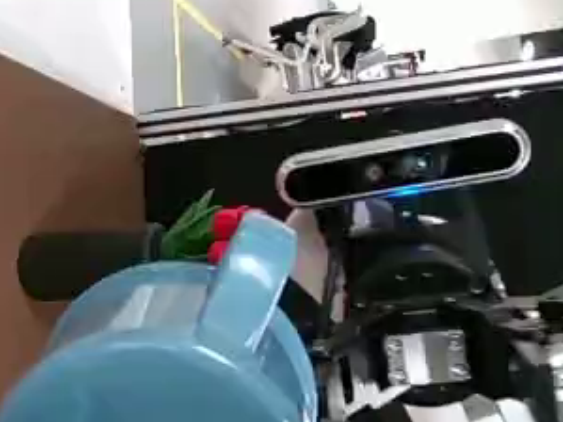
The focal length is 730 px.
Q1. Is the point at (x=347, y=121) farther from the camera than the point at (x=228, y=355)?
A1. yes

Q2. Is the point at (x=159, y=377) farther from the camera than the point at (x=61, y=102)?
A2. no

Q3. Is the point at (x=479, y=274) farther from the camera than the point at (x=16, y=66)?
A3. no

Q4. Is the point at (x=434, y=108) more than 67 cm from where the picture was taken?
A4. yes

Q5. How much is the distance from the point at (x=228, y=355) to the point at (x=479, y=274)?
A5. 21.6 cm or so.

